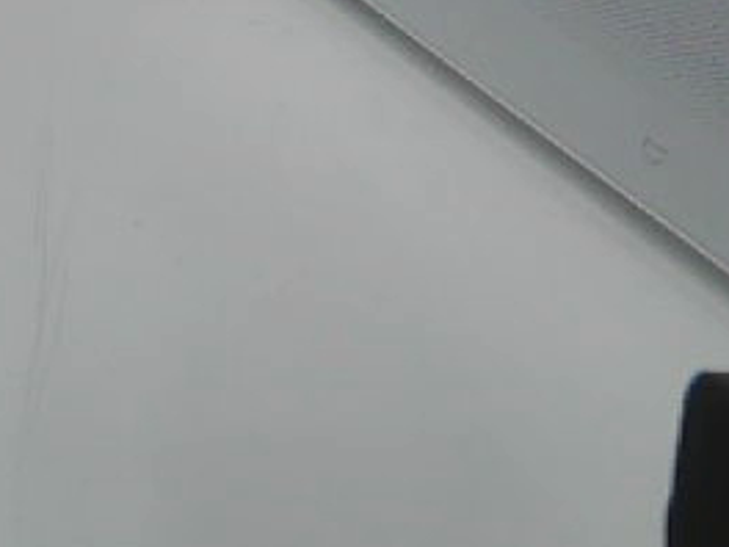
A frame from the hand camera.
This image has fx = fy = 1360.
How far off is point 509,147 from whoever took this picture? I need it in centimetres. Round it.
48 centimetres
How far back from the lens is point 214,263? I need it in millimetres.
439 millimetres
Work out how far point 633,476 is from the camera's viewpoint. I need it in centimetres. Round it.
41 centimetres
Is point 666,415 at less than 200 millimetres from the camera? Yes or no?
no
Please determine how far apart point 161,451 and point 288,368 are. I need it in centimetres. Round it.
5 centimetres
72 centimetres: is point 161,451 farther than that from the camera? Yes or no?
no
